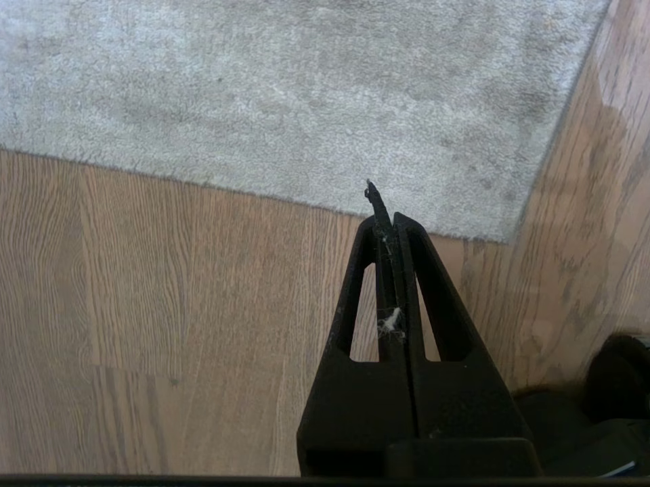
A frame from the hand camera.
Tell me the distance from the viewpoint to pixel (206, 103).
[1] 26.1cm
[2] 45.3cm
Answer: 2
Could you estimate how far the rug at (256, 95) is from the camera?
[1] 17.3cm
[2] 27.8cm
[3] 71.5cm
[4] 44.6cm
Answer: 4
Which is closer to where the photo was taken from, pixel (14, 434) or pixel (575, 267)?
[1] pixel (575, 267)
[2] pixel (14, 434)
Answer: 1
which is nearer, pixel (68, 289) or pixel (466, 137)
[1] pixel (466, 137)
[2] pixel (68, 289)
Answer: 1
